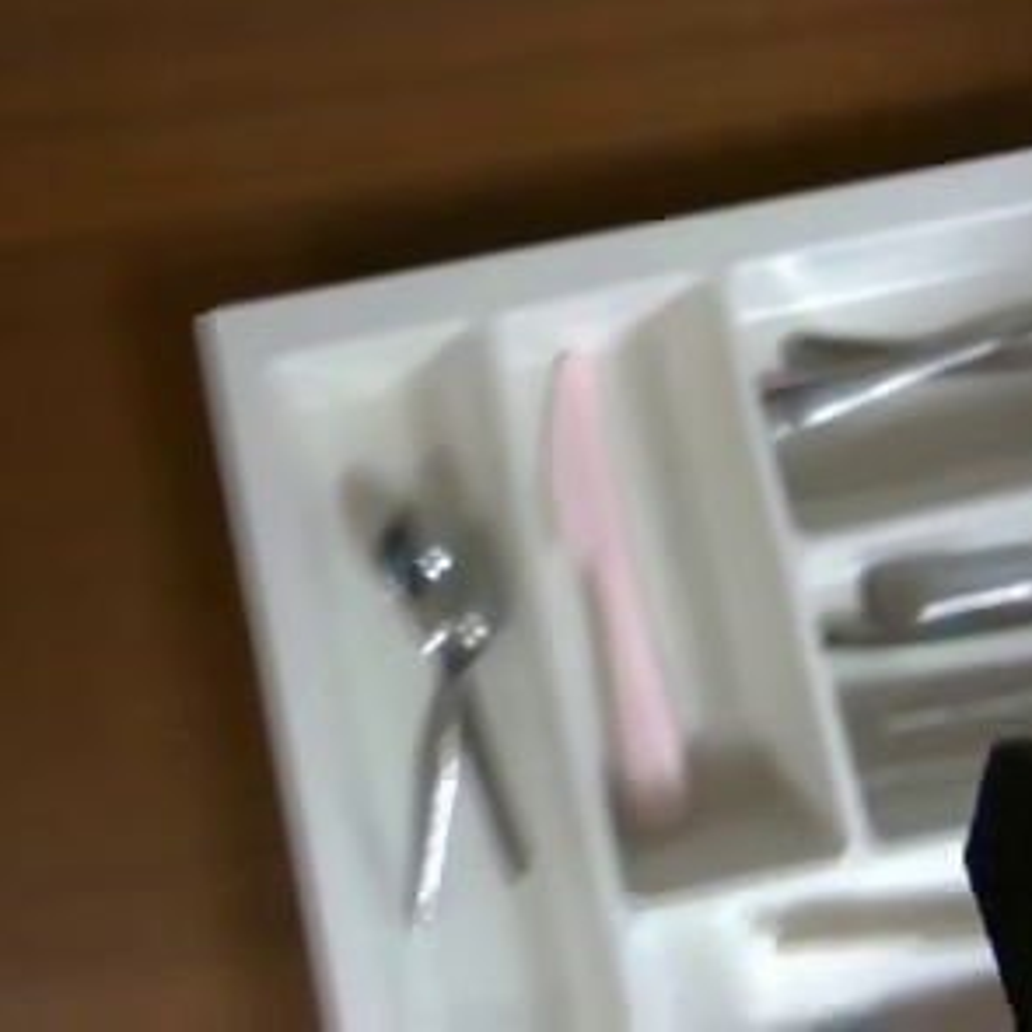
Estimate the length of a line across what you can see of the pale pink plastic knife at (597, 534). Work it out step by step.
Physical size ≈ 17.5 cm
Edges: (558, 359), (662, 827)
Apparent size = √((662 − 558)² + (827 − 359)²) = 479 px
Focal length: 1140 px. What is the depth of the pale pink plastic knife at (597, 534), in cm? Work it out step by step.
Distance = focal length × physical size ÷ apparent size = 1140 × 17.5 ÷ 479 = 41.6 cm
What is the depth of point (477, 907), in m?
0.405
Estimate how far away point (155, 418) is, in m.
0.439
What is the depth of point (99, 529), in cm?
43.2
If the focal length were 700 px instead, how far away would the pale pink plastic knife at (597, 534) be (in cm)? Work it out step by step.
Distance = focal length × physical size ÷ apparent size = 700 × 17.5 ÷ 479 = 25.6 cm
